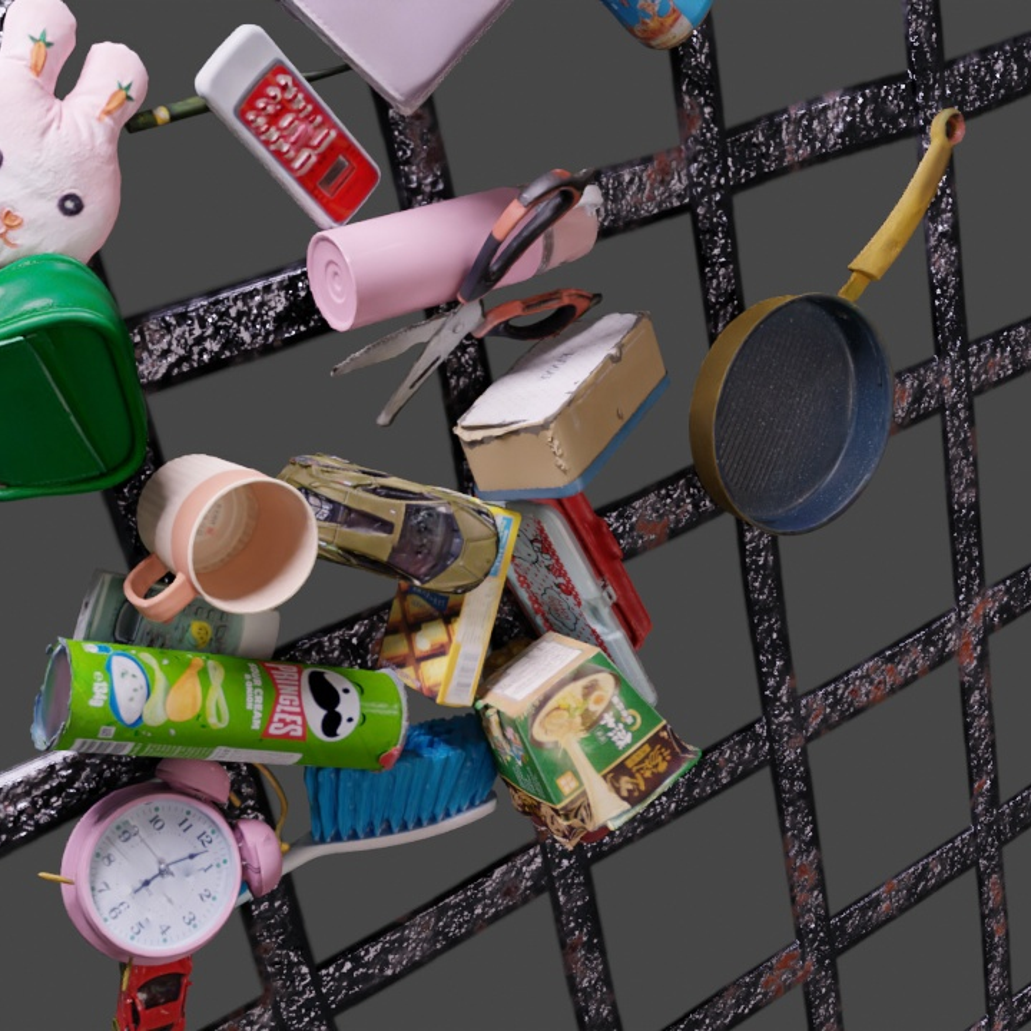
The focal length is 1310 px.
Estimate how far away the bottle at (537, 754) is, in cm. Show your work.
Edge pixels: (557, 634), (557, 841)
True size parallel to the image plane: about 16.1 cm
Apparent size = 841 - 634 = 207 px
Depth = focal length * true size / apparent size = 1310 * 16.1 / 207 = 101.9 cm
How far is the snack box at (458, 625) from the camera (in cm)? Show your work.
Edge pixels: (480, 500), (429, 698)
True size parallel to the image plane: about 14.4 cm
Apparent size = sqrt((480 - 429)^2 + (698 - 500)^2) = 204 px
Depth = focal length * true size / apparent size = 1310 * 14.4 / 204 = 92.5 cm
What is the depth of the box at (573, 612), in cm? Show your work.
Edge pixels: (522, 501), (650, 704)
True size parallel to the image plane: about 17.7 cm
Apparent size = sqrt((650 - 522)^2 + (704 - 501)^2) = 240 px
Depth = focal length * true size / apparent size = 1310 * 17.7 / 240 = 96.6 cm
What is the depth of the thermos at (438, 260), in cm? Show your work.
Edge pixels: (308, 283), (600, 206)
True size parallel to the image plane: about 20.0 cm
Apparent size = sqrt((600 - 308)^2 + (283 - 206)^2) = 302 px
Depth = focal length * true size / apparent size = 1310 * 20.0 / 302 = 86.8 cm
